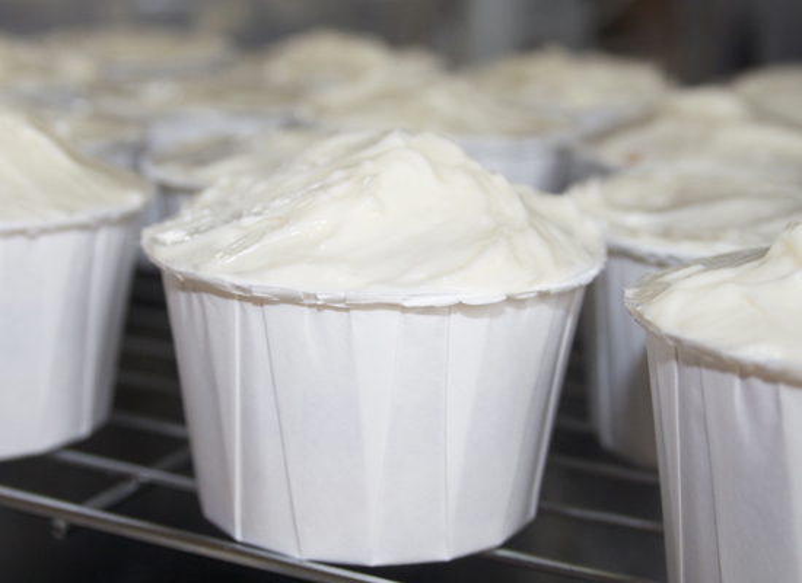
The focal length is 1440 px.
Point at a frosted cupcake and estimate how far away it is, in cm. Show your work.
Location: (375, 346)
Edges: (301, 556), (445, 140)
Span in the image = √((445 − 301)² + (556 − 140)²) = 440 px
Real span ≈ 6.7 cm
Distance from the camera = focal length × real span ÷ span in the image = 1440 × 6.7 ÷ 440 = 21.9 cm
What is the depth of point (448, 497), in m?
0.22
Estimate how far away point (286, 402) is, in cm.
21.6
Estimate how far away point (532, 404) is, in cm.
22.7
